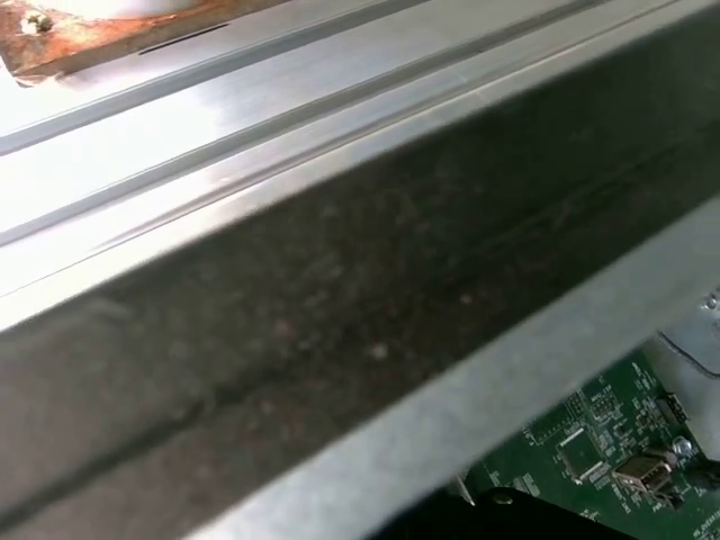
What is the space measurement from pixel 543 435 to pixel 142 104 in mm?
227

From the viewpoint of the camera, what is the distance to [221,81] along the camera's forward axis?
21.0cm

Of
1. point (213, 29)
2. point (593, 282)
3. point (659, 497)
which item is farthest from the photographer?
point (213, 29)

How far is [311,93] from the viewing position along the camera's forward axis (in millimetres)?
217

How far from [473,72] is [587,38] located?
0.079m

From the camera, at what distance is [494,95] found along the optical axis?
9.21 inches

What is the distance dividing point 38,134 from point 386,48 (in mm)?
168

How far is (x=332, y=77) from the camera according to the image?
0.221 metres

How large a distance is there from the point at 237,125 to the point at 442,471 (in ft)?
0.686

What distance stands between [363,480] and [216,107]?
0.215 meters

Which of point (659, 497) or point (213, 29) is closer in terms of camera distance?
point (659, 497)

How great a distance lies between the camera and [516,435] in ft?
0.585

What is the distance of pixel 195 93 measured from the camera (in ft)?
0.679

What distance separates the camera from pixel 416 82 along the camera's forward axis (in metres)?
0.228

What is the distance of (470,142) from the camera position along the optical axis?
2.8 centimetres

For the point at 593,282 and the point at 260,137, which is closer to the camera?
the point at 593,282

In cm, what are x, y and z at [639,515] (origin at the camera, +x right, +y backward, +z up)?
(11.4, -18.0, -9.8)

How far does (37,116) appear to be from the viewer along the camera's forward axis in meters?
0.192

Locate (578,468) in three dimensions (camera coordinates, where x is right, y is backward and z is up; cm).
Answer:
(8.9, -18.0, -7.9)

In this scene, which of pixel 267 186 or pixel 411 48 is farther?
pixel 411 48

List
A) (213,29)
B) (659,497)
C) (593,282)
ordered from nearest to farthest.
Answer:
(593,282) → (659,497) → (213,29)

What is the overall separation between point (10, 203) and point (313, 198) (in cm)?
21.5

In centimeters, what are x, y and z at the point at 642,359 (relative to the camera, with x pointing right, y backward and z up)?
(12.5, -19.5, -3.7)
